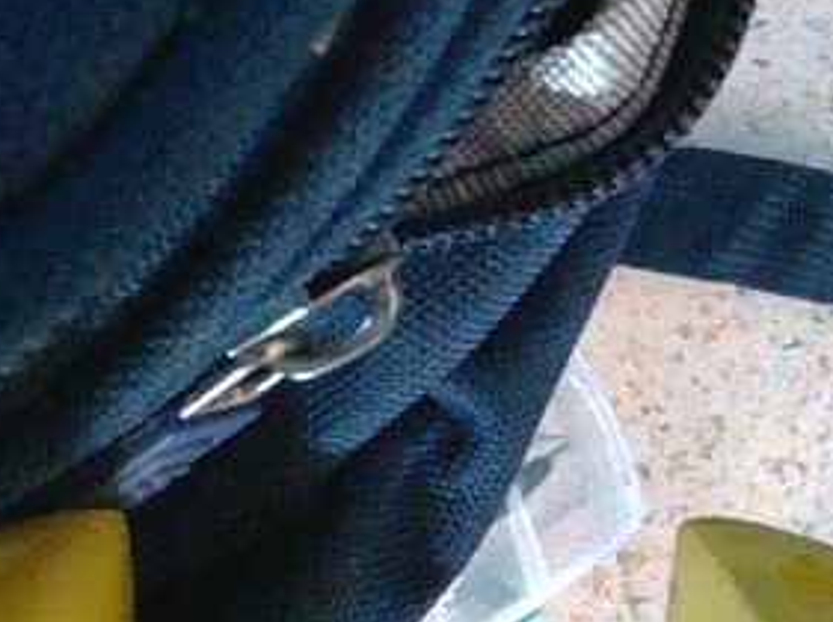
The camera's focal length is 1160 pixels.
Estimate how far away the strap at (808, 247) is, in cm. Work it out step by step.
Actual size ~ 2.5 cm
Edges: (799, 298), (823, 173)
Size in pixels = sqrt((823 - 799)**2 + (298 - 173)**2) = 127 px
Distance = focal length * actual size / size in pixels = 1160 * 2.5 / 127 = 22.8 cm
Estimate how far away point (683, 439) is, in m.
0.22
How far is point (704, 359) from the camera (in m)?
0.22
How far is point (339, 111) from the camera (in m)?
0.07
